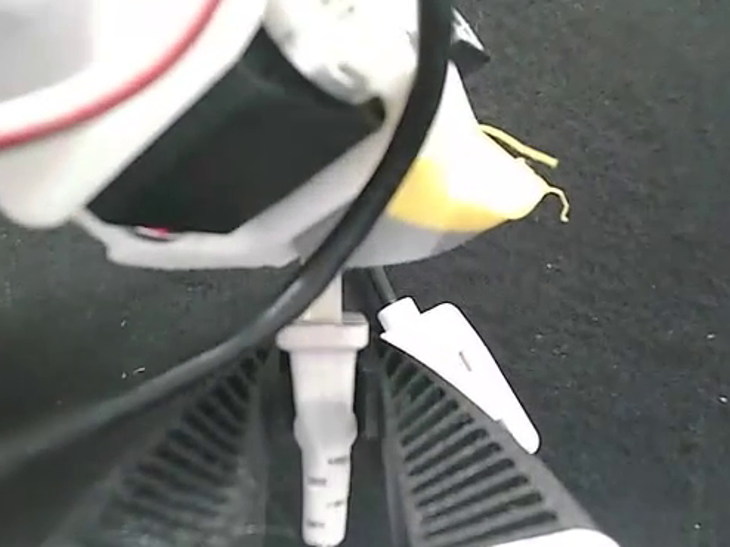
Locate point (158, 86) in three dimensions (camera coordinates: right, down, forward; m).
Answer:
(-0.020, -0.018, 0.064)

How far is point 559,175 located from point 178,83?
205 millimetres

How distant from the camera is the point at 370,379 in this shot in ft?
0.397

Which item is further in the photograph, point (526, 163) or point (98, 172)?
point (526, 163)

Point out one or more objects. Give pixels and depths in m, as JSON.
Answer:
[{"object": "slim white two-prong plug", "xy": [324, 441], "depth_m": 0.121}]

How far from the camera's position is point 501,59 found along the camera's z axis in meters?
0.261

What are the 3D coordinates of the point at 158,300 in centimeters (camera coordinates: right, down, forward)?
(-5.9, 0.8, 19.2)

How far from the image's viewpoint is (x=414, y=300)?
21.3 cm

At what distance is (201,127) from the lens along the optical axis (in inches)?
2.74

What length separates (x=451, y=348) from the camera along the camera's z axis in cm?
18.9

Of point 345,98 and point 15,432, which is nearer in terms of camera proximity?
point 345,98

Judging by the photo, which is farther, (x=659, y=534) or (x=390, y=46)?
(x=659, y=534)

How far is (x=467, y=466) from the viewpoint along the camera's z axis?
0.312 ft

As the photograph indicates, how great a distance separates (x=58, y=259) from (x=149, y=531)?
12.7 cm

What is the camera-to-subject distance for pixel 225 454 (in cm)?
9.7

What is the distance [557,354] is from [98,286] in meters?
0.143

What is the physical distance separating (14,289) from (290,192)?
12.8 cm

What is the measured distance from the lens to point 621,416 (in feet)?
0.713
